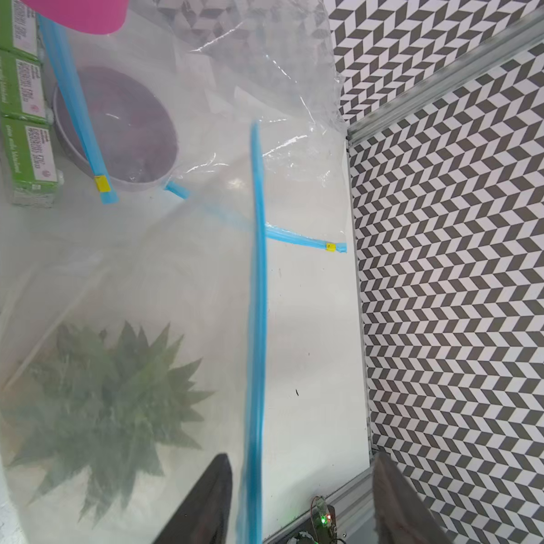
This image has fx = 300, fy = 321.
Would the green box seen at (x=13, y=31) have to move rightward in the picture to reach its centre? Yes
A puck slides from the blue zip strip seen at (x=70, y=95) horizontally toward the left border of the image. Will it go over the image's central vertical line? No
